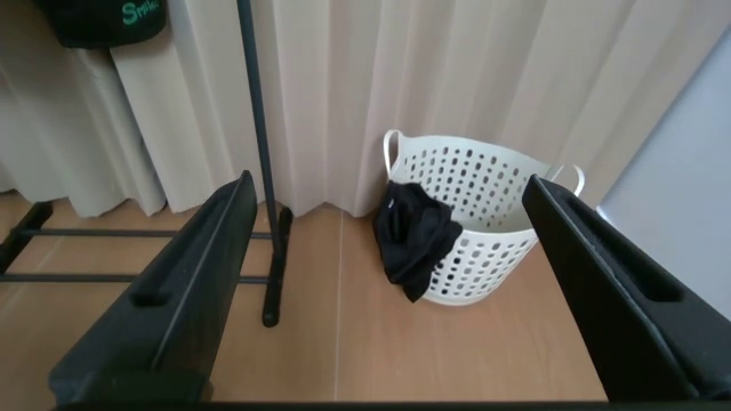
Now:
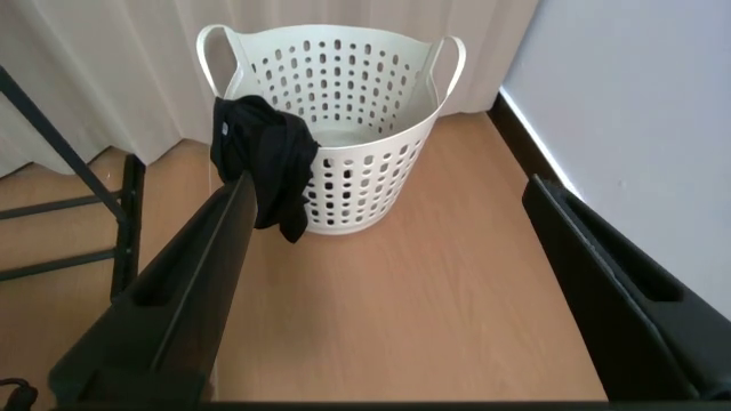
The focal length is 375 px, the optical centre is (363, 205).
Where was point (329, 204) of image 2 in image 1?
[450, 276]
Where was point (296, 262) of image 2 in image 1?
[409, 320]
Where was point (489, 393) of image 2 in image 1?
out of view
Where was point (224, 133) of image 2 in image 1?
[389, 206]
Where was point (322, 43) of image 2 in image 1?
[457, 151]
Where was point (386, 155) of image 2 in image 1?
[510, 245]
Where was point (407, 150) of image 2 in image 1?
[526, 244]
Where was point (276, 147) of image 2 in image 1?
[432, 224]
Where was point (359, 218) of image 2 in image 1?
[468, 293]
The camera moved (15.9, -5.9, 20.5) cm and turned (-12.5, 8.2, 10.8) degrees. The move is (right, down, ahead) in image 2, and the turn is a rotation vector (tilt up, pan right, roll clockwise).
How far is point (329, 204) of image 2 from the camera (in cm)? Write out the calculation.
Match in image 1: (450, 276)
Lens distortion: small
Corrected for the turn = (450, 276) rotated by (12.5, -8.2, -10.8) degrees = (398, 181)
Parallax in x = 398 - 329 = 69 px
Pixels from centre = 398 - 363 = 35 px
Depth = (focal length * move right - pixels from centre * move ahead) / parallax = (375 * 15.9 - 35 * 20.5) / 69 = (5962.5 - 717.5) / 69 = 5245 / 69 = 76.0 cm
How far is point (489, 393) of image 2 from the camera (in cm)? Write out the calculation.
Match in image 1: out of view, so can't triangulate
Estimated depth: about 71.9 cm
